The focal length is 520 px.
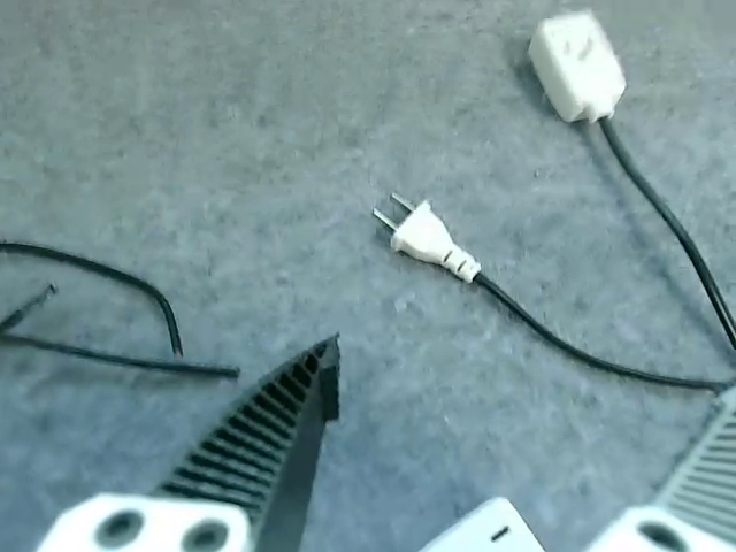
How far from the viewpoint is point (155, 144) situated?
271 mm

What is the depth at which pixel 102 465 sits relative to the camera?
21.5 cm

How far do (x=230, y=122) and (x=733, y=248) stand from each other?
24.1 centimetres

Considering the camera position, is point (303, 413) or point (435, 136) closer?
point (303, 413)

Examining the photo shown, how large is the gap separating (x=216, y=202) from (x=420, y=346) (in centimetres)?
12.2

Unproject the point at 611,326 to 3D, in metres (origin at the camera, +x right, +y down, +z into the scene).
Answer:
(0.099, 0.022, 0.210)

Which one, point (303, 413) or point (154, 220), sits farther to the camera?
point (154, 220)

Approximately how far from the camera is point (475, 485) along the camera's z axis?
19.1 centimetres

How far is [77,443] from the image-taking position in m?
0.22

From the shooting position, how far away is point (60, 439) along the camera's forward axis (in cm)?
22.1

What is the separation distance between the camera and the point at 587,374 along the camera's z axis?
8.01 inches

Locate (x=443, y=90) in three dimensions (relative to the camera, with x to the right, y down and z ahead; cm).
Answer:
(4.1, -9.7, 27.9)

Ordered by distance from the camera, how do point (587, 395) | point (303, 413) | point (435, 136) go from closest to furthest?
1. point (303, 413)
2. point (587, 395)
3. point (435, 136)

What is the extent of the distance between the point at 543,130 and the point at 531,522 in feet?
0.59

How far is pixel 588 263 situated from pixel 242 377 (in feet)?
0.51

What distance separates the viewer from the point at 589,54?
0.828 feet

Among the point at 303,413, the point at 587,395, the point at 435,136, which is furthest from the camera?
the point at 435,136

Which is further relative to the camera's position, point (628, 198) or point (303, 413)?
point (628, 198)

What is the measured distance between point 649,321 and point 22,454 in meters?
0.27

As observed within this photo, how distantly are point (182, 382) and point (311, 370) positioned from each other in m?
0.12

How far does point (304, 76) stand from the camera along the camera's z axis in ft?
0.93

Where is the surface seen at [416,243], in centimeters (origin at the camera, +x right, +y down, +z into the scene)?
(2.2, -1.3, 22.9)

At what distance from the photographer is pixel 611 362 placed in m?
0.20
